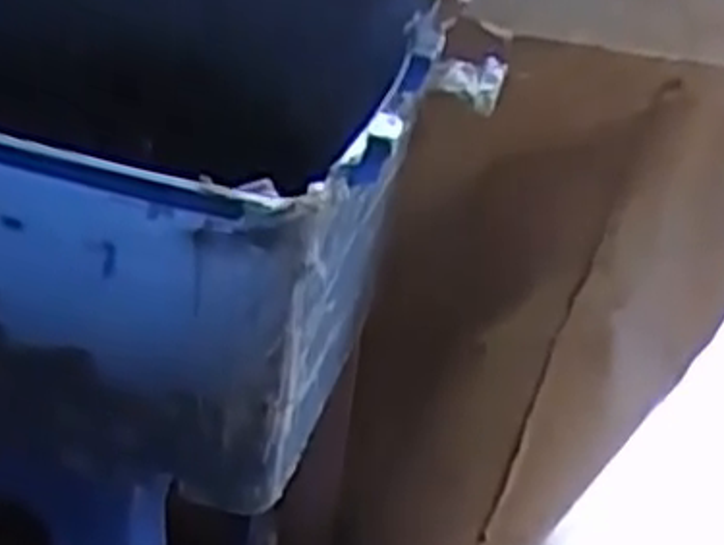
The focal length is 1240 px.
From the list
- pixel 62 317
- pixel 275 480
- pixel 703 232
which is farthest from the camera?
pixel 703 232

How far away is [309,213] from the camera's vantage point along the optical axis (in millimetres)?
684

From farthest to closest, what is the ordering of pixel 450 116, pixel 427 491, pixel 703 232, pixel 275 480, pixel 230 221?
pixel 427 491
pixel 703 232
pixel 450 116
pixel 275 480
pixel 230 221

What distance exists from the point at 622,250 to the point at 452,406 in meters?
0.24

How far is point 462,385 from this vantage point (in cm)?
123.5

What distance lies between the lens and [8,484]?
86.8 centimetres

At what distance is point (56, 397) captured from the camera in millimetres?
808

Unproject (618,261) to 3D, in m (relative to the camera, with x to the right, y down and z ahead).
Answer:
(0.234, -0.009, 1.144)

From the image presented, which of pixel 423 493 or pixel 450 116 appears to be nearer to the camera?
pixel 450 116

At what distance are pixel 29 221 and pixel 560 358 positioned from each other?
0.65 m

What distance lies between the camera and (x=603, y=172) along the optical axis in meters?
1.09

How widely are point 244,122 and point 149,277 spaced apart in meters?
0.33

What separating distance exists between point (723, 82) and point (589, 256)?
0.19 m

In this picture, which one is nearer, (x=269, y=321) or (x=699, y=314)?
(x=269, y=321)

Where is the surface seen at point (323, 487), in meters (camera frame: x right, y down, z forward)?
(-0.043, 0.241, 1.381)

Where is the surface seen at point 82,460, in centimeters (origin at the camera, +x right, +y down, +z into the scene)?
(-19.2, 12.9, 83.9)

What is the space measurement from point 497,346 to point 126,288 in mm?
532

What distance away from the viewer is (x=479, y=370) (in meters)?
1.21

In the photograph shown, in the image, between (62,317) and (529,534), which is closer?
(62,317)

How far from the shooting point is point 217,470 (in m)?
0.83

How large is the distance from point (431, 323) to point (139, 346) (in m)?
0.49

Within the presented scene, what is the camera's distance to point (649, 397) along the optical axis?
1.31 m

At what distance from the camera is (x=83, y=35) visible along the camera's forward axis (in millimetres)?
1011
